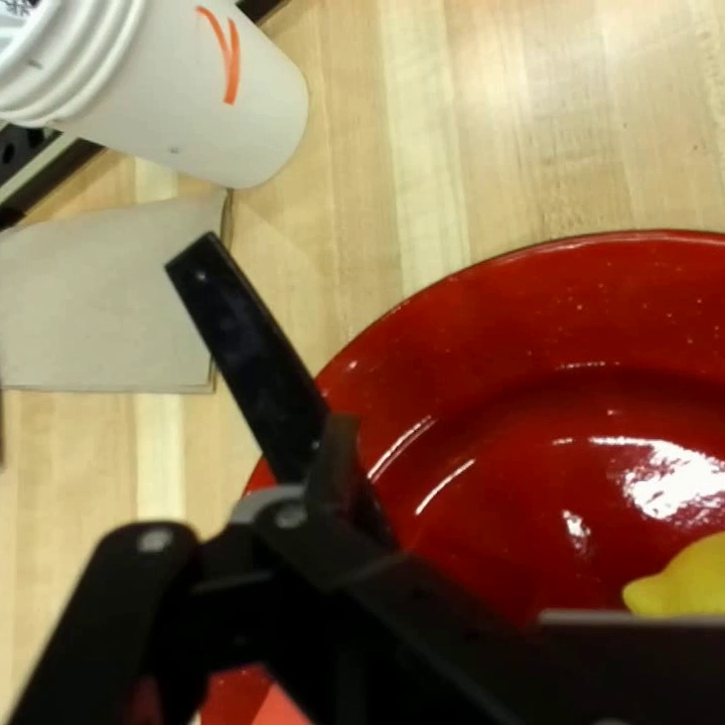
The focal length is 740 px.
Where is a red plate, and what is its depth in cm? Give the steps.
Position in the image: (570, 389)
Endpoints: (677, 232), (714, 532)
Span in pixels = sqrt((714 - 677)^2 + (532 - 232)^2) = 302 px
Physical span: about 7.8 cm
Distance from the camera = focal length * physical span / span in pixels = 740 * 7.8 / 302 = 19.1 cm
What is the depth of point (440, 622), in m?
0.084
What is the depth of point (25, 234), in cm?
36.6
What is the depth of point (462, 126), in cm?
25.2
